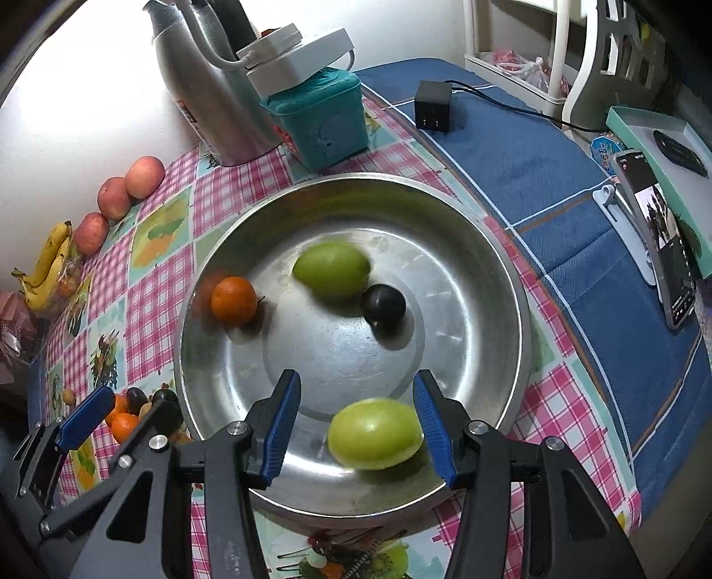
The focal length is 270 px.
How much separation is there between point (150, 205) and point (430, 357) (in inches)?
16.97

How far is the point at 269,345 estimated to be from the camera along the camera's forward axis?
0.191 metres

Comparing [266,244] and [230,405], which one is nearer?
[230,405]

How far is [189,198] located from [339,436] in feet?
1.067

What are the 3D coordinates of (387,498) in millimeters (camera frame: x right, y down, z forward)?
(17, 101, 118)

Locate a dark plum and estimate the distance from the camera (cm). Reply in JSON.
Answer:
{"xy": [383, 305], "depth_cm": 16.2}

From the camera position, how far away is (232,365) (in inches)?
7.42

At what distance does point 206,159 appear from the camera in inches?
12.58

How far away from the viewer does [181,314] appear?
7.01 inches

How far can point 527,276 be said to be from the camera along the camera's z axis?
0.169 metres

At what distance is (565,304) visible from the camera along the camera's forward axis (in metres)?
0.155

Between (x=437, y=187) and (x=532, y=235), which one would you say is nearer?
(x=532, y=235)

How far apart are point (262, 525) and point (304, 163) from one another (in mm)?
311

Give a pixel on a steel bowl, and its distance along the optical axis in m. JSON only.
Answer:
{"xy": [490, 250], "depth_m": 0.150}

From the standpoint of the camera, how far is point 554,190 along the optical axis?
0.190 metres

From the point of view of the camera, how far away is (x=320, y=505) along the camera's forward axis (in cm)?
12.1

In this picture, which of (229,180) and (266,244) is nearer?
(266,244)

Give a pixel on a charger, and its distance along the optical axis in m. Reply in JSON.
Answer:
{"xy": [433, 109], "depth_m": 0.217}

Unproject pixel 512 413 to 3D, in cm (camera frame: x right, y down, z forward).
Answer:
(7.9, 5.4, 11.4)
